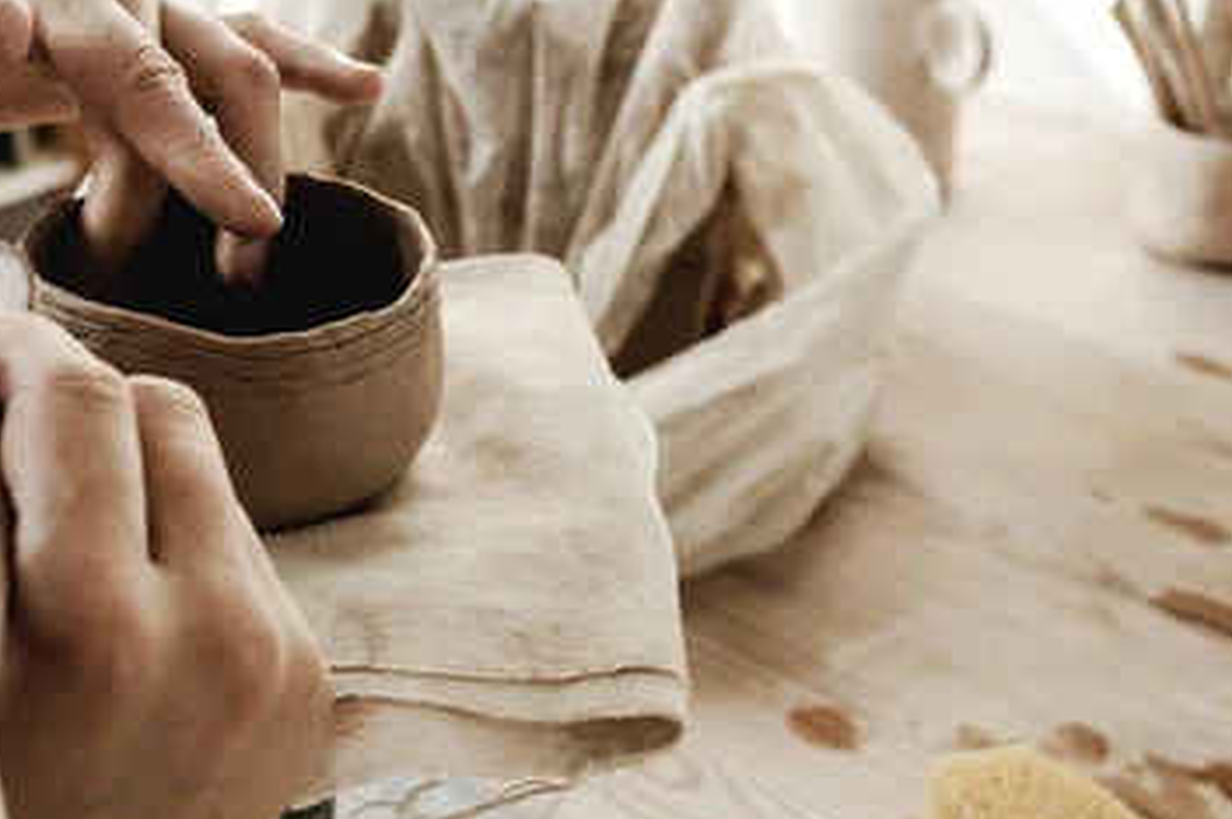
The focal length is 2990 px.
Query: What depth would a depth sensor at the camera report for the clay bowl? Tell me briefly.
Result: The camera is separated from the clay bowl by 0.88 m.
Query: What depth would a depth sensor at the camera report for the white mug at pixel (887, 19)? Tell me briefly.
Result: The camera is separated from the white mug at pixel (887, 19) by 1.40 m.
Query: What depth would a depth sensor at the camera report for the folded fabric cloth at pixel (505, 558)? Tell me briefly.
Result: The camera is separated from the folded fabric cloth at pixel (505, 558) by 0.91 m.
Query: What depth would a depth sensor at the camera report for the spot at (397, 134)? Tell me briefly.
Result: The camera is separated from the spot at (397, 134) by 1.30 m.
